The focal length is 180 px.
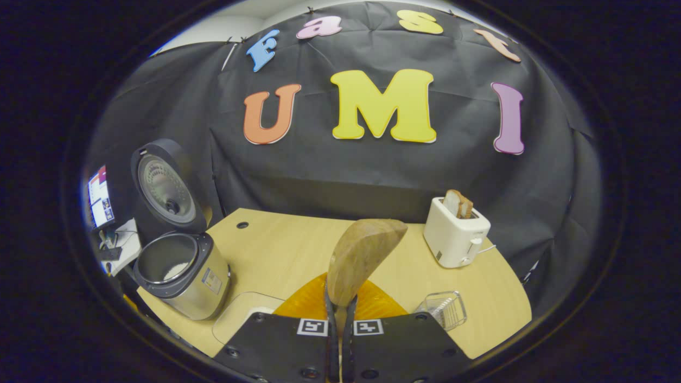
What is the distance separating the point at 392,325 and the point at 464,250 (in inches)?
17.12

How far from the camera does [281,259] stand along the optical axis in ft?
1.536

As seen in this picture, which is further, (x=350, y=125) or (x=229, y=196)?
(x=229, y=196)

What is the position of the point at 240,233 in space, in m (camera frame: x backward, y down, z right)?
(-0.608, 0.177, -0.396)

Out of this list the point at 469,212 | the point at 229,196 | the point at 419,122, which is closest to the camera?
the point at 469,212

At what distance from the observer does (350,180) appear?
658 millimetres

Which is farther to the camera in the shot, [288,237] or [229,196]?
[229,196]

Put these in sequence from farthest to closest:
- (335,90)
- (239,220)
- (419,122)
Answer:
(239,220) > (335,90) > (419,122)

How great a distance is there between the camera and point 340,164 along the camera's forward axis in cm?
65.4

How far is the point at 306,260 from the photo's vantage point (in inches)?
18.40

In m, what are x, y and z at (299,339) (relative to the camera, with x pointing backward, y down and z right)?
(-0.047, 0.070, -0.017)

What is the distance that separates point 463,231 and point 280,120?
0.794 metres

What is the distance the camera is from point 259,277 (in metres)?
0.384

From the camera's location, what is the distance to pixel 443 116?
47.0 centimetres

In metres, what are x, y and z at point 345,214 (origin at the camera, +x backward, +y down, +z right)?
(-0.719, 0.104, 0.023)

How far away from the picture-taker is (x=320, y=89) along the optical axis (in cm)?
59.5

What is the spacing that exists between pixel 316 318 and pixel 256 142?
856mm

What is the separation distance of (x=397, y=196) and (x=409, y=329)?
596mm

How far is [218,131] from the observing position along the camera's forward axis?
31.35 inches

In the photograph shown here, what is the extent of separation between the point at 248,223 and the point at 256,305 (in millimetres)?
464

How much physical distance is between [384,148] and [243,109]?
2.380 ft

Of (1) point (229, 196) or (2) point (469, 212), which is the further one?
(1) point (229, 196)

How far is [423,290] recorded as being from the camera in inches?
13.06
